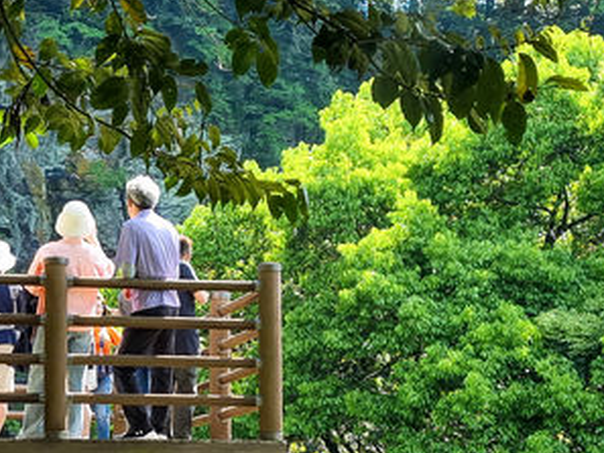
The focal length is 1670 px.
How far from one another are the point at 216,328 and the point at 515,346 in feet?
50.1

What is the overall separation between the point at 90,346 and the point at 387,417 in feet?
52.6

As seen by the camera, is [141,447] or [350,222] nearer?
[141,447]

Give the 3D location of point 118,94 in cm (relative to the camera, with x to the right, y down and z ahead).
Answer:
(-52, -37, 471)

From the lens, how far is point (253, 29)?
462 centimetres

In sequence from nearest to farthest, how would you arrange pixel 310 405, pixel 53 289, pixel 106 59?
pixel 106 59, pixel 53 289, pixel 310 405

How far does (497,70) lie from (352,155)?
24.8 m

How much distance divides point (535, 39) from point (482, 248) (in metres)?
22.4

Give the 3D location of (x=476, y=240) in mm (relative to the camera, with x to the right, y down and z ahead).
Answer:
(2791, 234, 26847)

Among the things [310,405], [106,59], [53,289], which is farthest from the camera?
[310,405]

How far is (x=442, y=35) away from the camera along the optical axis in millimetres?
4024

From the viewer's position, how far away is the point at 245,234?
28.5 metres

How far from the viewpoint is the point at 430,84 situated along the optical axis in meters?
3.97

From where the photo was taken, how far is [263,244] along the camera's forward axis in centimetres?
2854

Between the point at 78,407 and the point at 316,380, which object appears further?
the point at 316,380

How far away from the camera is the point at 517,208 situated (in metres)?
27.8

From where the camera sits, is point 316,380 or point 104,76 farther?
point 316,380

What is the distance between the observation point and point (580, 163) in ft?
91.7

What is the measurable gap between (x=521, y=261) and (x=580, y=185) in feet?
6.38

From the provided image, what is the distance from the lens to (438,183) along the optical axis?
2784cm

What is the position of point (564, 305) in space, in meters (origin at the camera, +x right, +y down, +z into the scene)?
(4.06, 1.23, 26.01)

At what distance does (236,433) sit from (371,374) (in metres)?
3.37

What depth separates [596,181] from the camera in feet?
88.8
